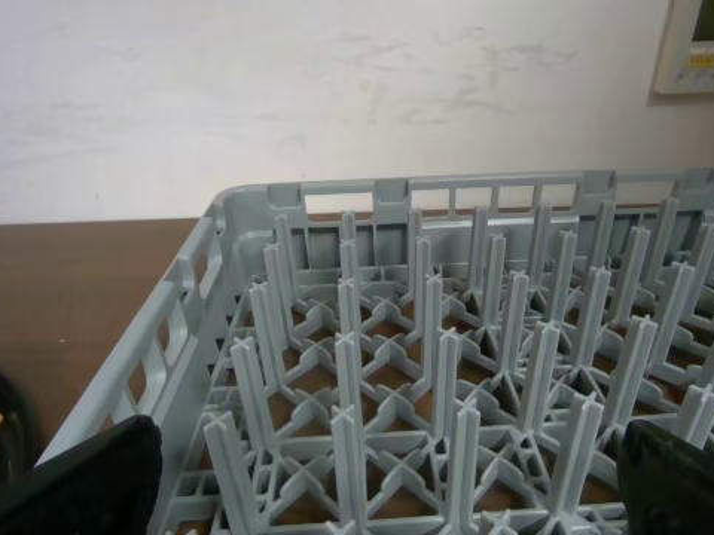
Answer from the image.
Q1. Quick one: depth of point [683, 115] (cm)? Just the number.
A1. 62.5

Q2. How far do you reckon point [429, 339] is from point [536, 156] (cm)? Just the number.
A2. 42.8

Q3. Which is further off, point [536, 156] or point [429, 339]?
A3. point [536, 156]

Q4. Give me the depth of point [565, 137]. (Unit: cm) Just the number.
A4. 63.2

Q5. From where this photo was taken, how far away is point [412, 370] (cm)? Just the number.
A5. 34.1

